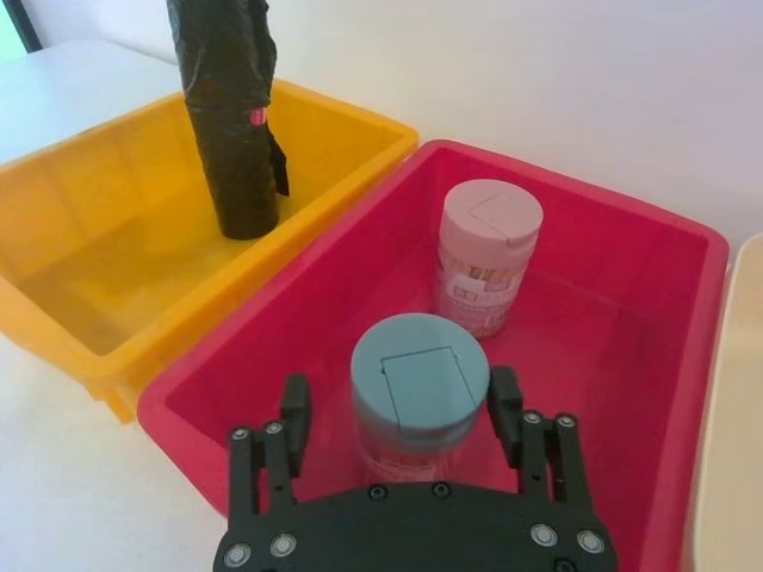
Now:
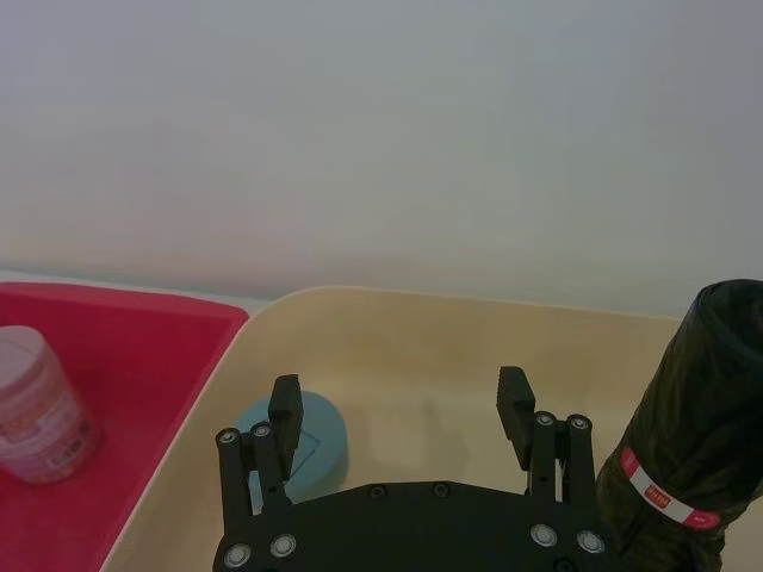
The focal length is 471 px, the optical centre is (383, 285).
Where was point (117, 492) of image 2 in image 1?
[534, 369]
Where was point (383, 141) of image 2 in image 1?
out of view
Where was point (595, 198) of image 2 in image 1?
out of view
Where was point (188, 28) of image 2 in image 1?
out of view
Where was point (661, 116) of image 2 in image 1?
out of view
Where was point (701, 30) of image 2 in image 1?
out of view
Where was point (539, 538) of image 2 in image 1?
on the gripper
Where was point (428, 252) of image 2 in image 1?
out of view
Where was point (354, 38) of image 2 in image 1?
out of view
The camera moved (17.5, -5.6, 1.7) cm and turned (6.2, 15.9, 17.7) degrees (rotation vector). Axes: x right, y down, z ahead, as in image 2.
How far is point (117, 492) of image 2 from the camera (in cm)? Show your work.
Same point in image 1: (534, 369)
Lens distortion: small
Corrected for the turn = (534, 369) rotated by (-6.2, -15.9, -17.7) degrees = (427, 387)
Parallax in x = 427 − 117 = 310 px
Pixels from centre = 427 − 383 = 44 px
Depth = (focal length × move right − pixels from centre × move ahead) / parallax = (471 × 17.5 − 44 × 1.7) / 310 = (8242.5 − 74.8) / 310 = 8167.7 / 310 = 26.3 cm
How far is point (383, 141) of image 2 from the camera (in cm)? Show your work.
Same point in image 1: out of view, so can't triangulate
Estimated depth ≈ 30.1 cm
